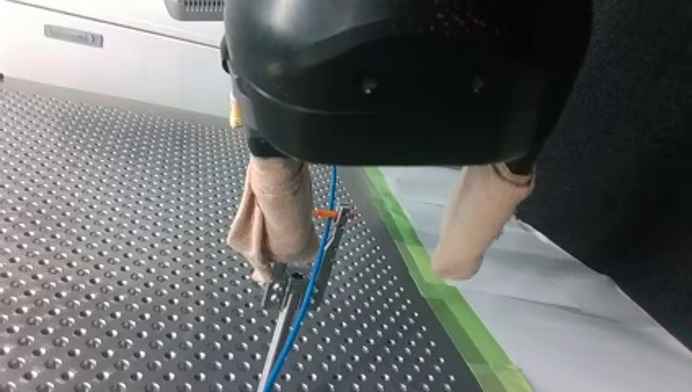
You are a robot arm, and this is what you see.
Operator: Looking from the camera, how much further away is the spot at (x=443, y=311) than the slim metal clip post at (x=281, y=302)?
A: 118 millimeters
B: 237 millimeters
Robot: B
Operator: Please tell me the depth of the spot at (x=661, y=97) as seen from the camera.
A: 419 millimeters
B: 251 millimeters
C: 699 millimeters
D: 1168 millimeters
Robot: C
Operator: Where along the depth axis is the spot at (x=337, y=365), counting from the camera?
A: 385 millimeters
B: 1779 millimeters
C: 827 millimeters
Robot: A
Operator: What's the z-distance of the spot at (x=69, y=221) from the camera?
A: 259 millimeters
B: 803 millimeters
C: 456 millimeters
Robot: C
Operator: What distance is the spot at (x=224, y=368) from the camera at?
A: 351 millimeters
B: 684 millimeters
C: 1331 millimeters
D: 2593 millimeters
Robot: A
